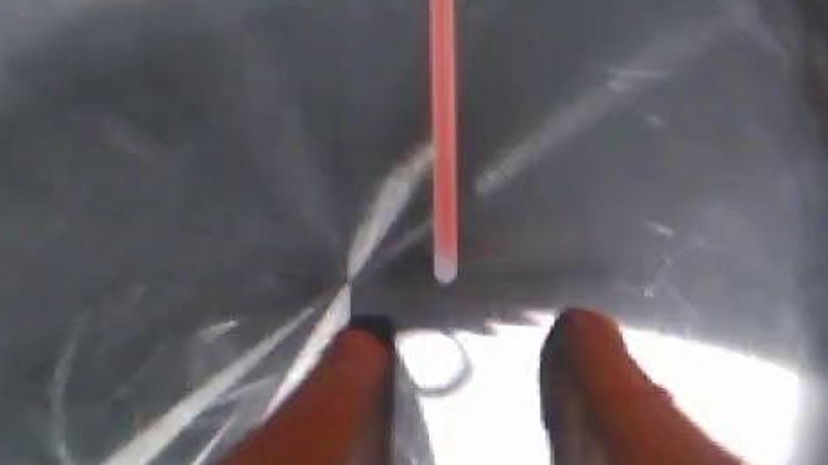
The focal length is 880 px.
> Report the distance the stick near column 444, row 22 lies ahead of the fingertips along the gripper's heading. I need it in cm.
8.8 cm from the fingertips.
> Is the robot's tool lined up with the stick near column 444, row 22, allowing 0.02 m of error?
No.
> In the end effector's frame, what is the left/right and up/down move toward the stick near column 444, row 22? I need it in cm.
Go 0.6 cm to the left and 2.9 cm up.
